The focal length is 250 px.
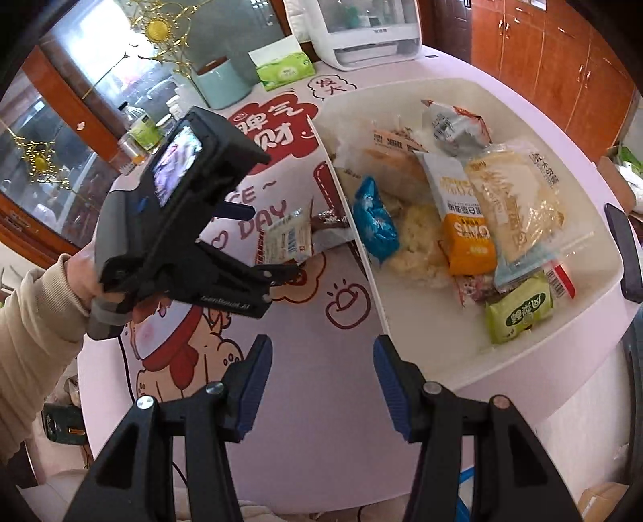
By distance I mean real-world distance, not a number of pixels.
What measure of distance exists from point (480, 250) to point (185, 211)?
196 mm

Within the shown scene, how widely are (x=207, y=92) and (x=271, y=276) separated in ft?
1.886

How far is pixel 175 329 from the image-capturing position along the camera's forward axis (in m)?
0.272

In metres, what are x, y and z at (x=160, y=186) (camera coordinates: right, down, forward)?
(-0.096, -0.054, 0.115)

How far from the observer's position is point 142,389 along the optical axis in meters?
0.253

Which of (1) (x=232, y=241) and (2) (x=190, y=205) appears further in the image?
(1) (x=232, y=241)

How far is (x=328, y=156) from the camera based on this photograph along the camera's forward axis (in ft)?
0.636

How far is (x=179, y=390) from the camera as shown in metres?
0.240

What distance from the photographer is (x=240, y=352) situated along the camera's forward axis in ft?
0.788

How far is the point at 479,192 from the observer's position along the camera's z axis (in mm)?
182

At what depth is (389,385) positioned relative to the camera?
0.092 metres

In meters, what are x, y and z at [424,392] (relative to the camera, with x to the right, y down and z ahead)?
(0.036, 0.041, 0.074)

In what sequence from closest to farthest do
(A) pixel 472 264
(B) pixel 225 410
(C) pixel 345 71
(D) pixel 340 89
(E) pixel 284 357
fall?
1. (B) pixel 225 410
2. (A) pixel 472 264
3. (E) pixel 284 357
4. (D) pixel 340 89
5. (C) pixel 345 71

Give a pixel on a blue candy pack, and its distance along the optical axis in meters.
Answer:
(375, 223), 0.206 meters

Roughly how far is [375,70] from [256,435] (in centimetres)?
69.2

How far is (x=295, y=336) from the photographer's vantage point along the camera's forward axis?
23.3cm

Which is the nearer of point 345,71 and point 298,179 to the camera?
point 298,179

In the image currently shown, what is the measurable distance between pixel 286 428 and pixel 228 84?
0.687 metres

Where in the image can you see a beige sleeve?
[32, 341]
